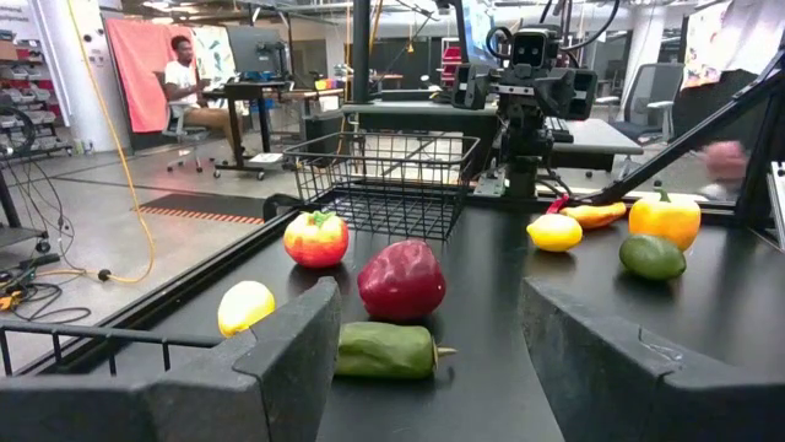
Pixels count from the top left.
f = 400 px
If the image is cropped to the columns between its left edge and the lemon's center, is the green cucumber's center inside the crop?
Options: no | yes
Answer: no
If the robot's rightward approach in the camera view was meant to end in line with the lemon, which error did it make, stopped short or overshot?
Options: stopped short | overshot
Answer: overshot
